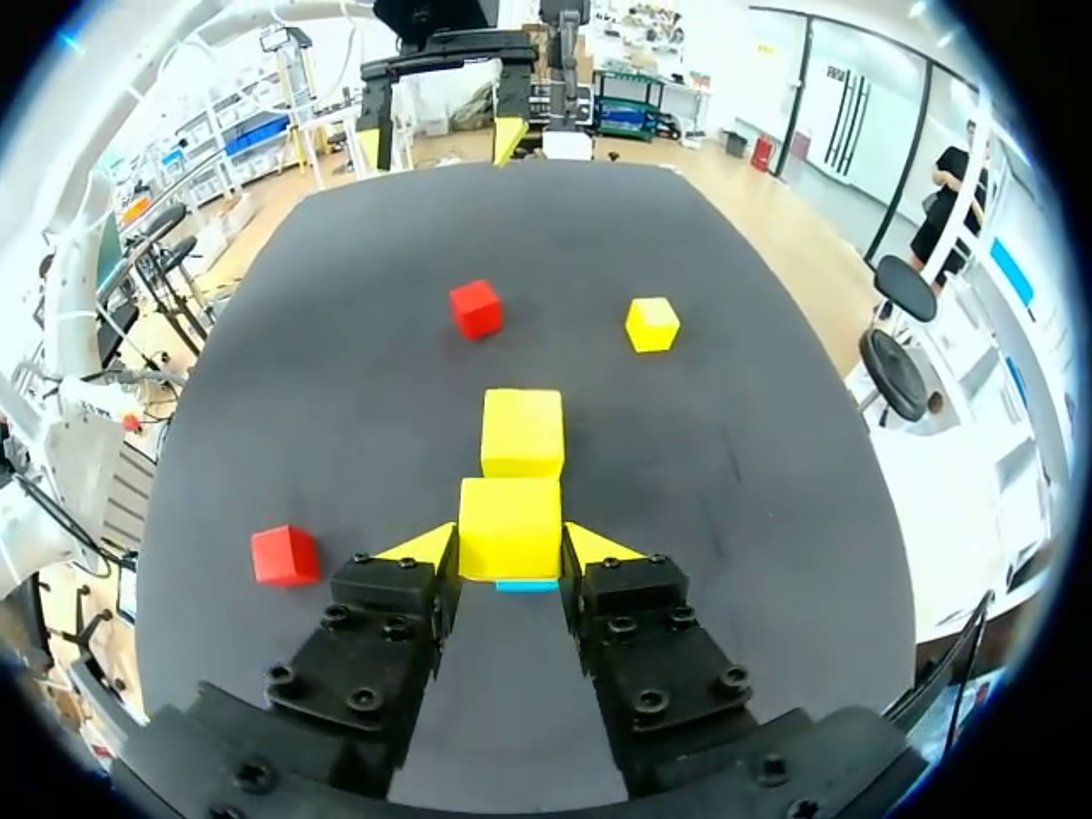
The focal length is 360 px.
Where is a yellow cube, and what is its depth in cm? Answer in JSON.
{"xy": [509, 516], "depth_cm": 9.8}
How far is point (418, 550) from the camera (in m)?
0.083
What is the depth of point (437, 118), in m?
2.884
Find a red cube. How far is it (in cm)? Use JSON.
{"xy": [475, 302], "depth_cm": 26.2}
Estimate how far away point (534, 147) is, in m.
2.324
